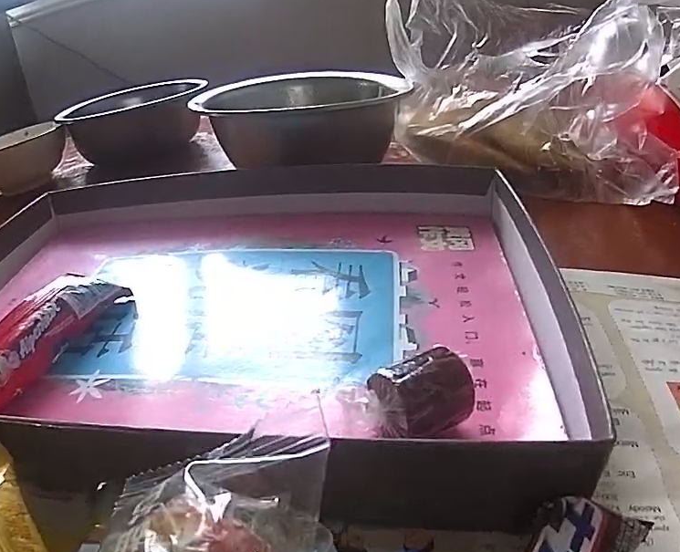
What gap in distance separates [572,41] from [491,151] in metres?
0.12

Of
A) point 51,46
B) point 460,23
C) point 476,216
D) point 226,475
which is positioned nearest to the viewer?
point 226,475

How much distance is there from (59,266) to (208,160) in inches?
9.68

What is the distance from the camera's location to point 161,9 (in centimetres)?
122.9

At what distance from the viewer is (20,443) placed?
15.3cm

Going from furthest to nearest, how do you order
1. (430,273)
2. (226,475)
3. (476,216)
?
(476,216)
(430,273)
(226,475)

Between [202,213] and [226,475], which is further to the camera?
[202,213]

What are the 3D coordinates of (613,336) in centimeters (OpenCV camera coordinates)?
(13.2, 2.1, 24.5)

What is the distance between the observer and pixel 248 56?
4.271 feet

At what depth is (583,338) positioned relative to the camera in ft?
0.58

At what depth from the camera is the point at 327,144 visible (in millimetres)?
379

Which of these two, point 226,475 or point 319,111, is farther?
point 319,111

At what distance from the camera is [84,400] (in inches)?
7.88

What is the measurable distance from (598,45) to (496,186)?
0.378 ft

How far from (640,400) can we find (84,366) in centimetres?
23.7

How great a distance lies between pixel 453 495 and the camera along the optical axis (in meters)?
0.15

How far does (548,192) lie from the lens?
40.3cm

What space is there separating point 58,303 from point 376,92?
333 millimetres

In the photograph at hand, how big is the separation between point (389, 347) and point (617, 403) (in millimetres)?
99

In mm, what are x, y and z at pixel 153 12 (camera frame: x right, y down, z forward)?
(-407, -676, 1230)

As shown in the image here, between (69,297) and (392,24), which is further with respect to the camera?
(392,24)

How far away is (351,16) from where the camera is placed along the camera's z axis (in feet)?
4.16

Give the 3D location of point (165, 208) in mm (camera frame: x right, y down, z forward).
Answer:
(-112, -47, 357)
